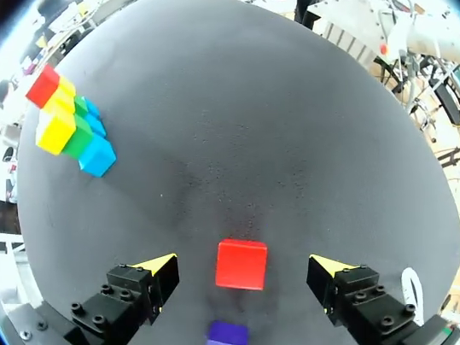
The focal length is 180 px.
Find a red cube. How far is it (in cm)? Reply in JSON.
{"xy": [240, 258], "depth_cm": 10.9}
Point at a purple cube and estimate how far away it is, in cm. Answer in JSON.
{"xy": [227, 339], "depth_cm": 10.1}
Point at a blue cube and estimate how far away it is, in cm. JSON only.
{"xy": [98, 157], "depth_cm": 13.2}
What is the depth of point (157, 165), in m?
0.151
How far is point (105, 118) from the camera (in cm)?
16.6
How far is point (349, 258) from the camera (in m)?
0.131
